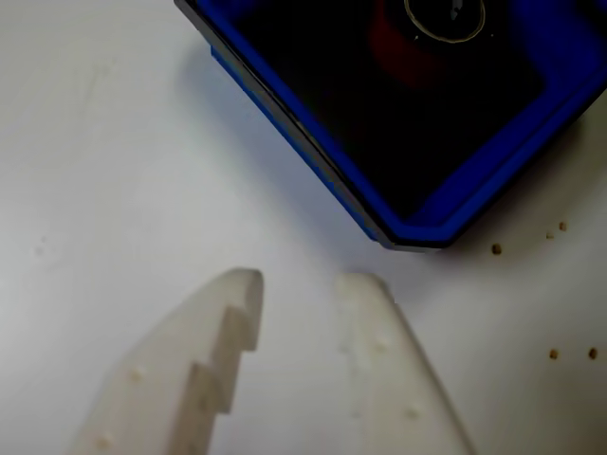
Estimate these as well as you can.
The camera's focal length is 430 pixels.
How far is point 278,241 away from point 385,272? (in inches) I get 2.3 inches.
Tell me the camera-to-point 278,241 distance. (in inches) Around 9.0 inches.
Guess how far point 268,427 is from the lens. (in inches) 8.3 inches, roughly.
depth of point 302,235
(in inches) It's 9.1 inches away.
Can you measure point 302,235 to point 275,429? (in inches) They're about 4.3 inches apart.
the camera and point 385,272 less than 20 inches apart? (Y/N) Y
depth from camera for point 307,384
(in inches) Around 8.5 inches.
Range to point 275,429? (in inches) Looks like 8.3 inches.
